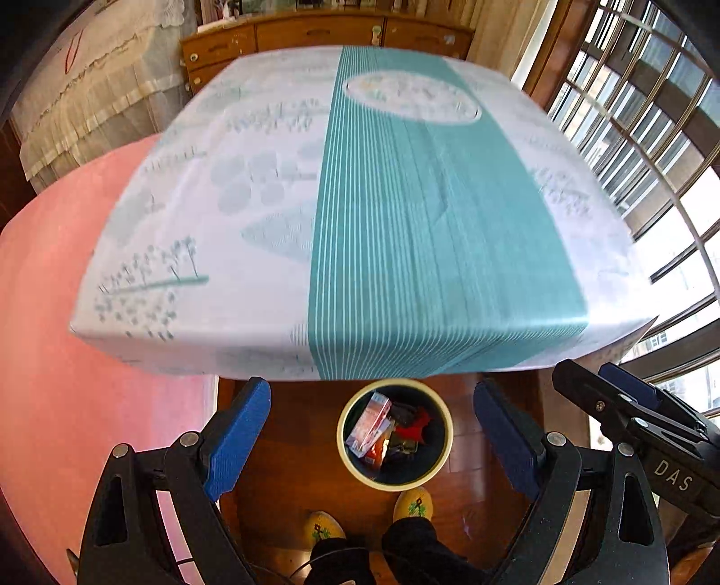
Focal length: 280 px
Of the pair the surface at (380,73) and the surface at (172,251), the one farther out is the surface at (380,73).
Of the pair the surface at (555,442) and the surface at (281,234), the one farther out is the surface at (281,234).
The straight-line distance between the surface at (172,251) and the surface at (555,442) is 286 mm.
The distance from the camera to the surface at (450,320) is 199 mm.
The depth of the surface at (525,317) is 207 mm.
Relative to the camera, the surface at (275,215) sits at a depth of 220 mm.
